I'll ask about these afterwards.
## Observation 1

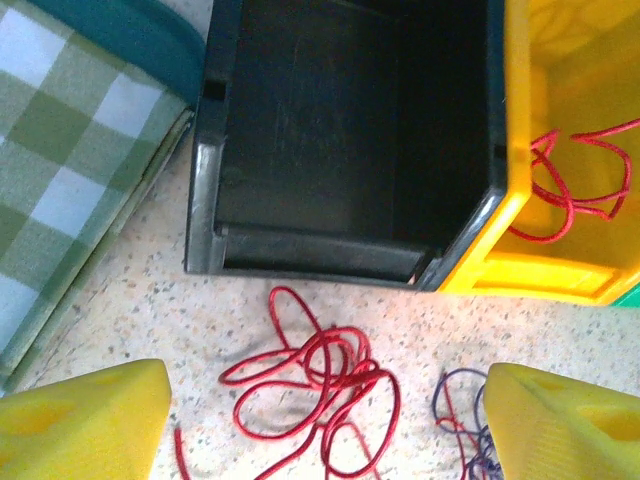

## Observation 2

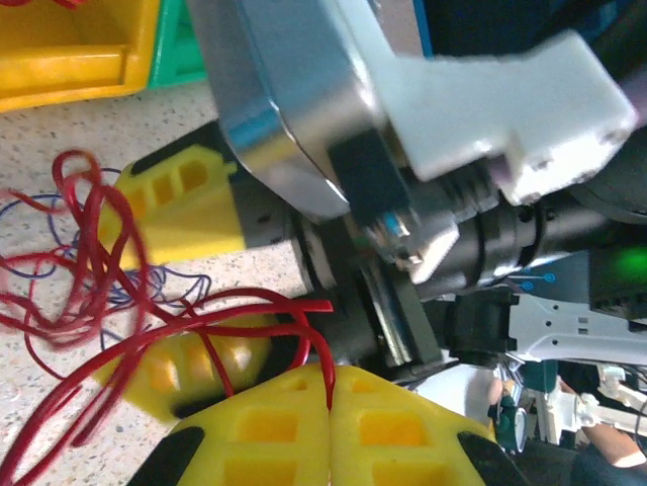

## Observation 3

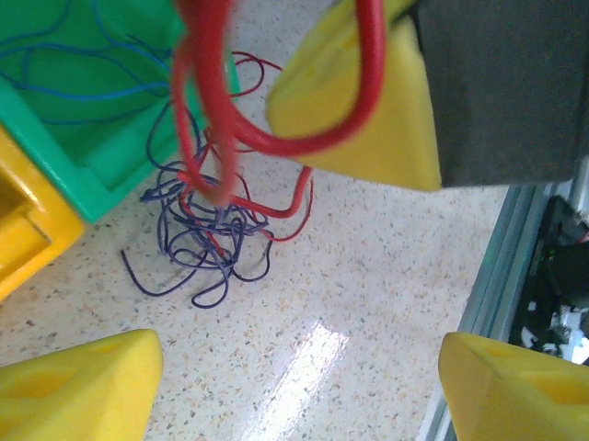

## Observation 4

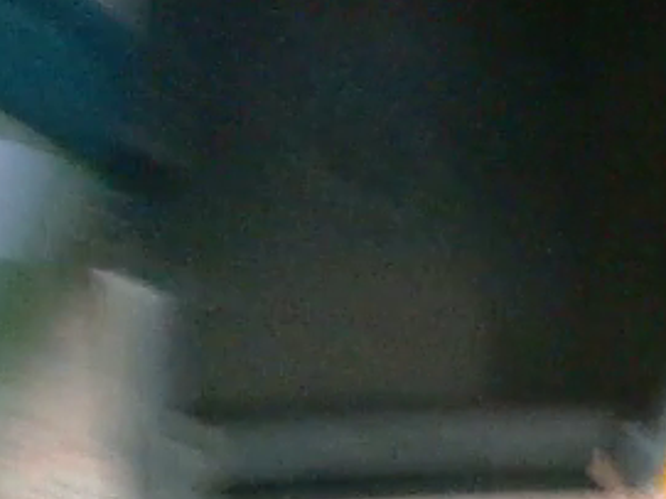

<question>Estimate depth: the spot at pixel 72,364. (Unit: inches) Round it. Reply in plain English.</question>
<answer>The spot at pixel 72,364 has a depth from the camera of 9 inches.</answer>
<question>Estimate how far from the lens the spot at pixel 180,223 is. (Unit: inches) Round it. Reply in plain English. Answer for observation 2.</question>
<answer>The spot at pixel 180,223 sits 5 inches from the camera.</answer>
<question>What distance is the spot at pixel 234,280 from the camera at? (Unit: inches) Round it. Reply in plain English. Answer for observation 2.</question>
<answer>By my estimate, the spot at pixel 234,280 is 12 inches from the camera.</answer>
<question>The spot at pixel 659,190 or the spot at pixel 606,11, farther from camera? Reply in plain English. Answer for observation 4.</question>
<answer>Between the spot at pixel 659,190 and the spot at pixel 606,11, the one lying at greater depth is the spot at pixel 606,11.</answer>
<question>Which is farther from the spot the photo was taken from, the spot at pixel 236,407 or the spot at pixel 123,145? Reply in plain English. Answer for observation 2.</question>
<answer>Of the spot at pixel 236,407 and the spot at pixel 123,145, the more remote from the camera is the spot at pixel 123,145.</answer>
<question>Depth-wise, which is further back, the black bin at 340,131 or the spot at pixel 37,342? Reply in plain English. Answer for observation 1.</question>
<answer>Of the black bin at 340,131 and the spot at pixel 37,342, the one farther from the camera is the black bin at 340,131.</answer>
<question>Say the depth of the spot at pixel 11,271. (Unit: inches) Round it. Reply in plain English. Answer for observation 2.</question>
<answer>From the lens, the spot at pixel 11,271 is about 8 inches away.</answer>
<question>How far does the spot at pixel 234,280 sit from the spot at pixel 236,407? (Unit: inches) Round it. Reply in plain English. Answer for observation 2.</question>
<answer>The distance from the spot at pixel 236,407 to the spot at pixel 234,280 is 10 inches.</answer>
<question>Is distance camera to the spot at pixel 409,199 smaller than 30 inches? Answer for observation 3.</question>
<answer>Yes</answer>
